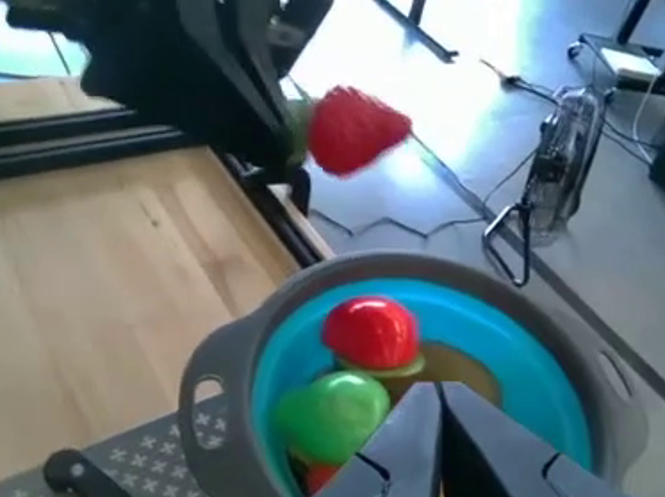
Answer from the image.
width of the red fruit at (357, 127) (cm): 3.0
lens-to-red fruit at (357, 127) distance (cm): 19.1
